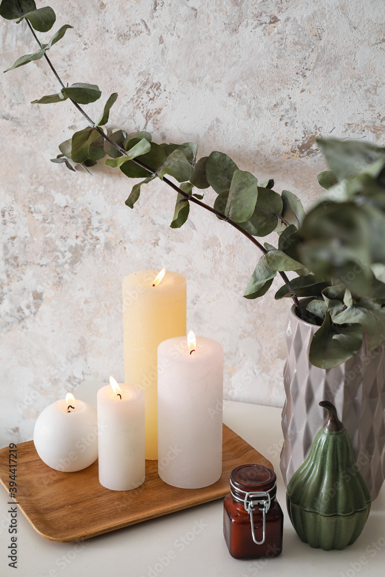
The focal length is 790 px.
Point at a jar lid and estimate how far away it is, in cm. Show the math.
Location: (252, 479)
Opposite edges: (230, 480), (276, 479)
Size in pixels = sqrt((276 - 230)^2 + (480 - 479)^2) = 46 px
Actual size: about 4.1 cm
Depth = focal length * actual size / size in pixels = 790 * 4.1 / 46 = 70.4 cm
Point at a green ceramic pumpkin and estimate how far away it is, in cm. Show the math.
Location: (329, 490)
Opposite edges: (326, 550), (331, 403)
Size in pixels = sqrt((331 - 326)^2 + (550 - 403)^2) = 147 px
Actual size: about 13.0 cm
Depth = focal length * actual size / size in pixels = 790 * 13.0 / 147 = 69.9 cm
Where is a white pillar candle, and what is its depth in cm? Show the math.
Location: (147, 333)
Opposite edges: (145, 456), (154, 271)
Size in pixels = sqrt((154 - 145)^2 + (456 - 271)^2) = 185 px
Actual size: about 20.5 cm
Depth = focal length * actual size / size in pixels = 790 * 20.5 / 185 = 87.5 cm
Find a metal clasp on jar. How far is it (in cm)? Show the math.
Location: (264, 508)
Opposite edges: (257, 493), (259, 544)
Size in pixels = sqrt((259 - 257)^2 + (544 - 493)^2) = 51 px
Actual size: about 4.6 cm
Depth = focal length * actual size / size in pixels = 790 * 4.6 / 51 = 71.3 cm
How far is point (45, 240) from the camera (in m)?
1.12
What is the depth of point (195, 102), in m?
0.96
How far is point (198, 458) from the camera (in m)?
0.81
